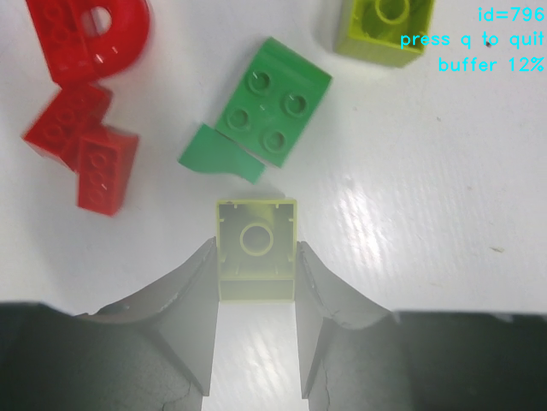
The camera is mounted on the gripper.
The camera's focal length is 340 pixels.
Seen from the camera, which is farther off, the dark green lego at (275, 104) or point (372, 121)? point (372, 121)
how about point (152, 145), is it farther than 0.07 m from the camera Yes
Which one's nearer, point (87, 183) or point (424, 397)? point (424, 397)
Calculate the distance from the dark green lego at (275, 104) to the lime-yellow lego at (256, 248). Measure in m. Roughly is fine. 0.06
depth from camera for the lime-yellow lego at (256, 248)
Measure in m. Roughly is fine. 0.14
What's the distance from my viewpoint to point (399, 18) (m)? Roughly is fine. 0.13
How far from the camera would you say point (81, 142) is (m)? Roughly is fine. 0.13
